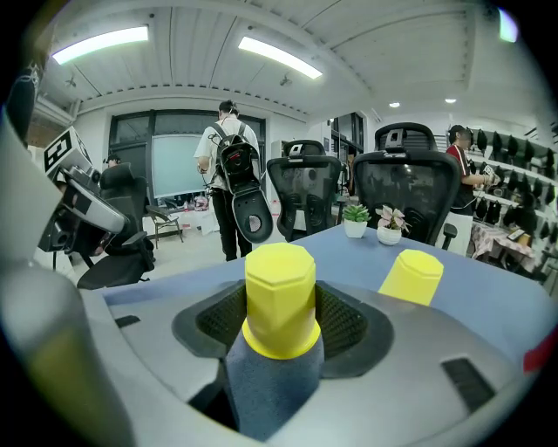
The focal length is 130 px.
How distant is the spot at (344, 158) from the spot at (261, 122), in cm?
roughly 346.2 centimetres

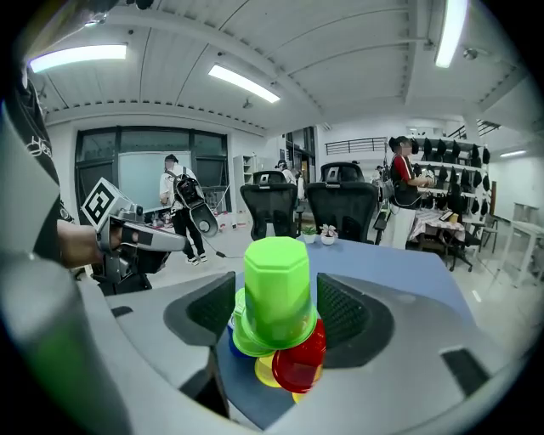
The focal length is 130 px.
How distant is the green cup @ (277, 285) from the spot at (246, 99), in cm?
roughly 277.7 centimetres

